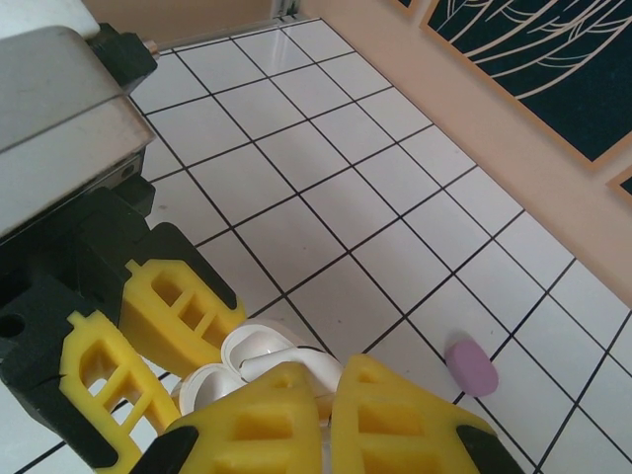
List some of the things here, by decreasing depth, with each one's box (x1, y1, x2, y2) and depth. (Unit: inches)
1. framed picture: [608, 167, 632, 206], 19.5 in
2. framed picture: [422, 0, 632, 169], 18.9 in
3. purple sponge: [445, 340, 499, 397], 16.2 in
4. white cup: [171, 363, 246, 416], 4.9 in
5. white cup: [221, 319, 305, 374], 4.9 in

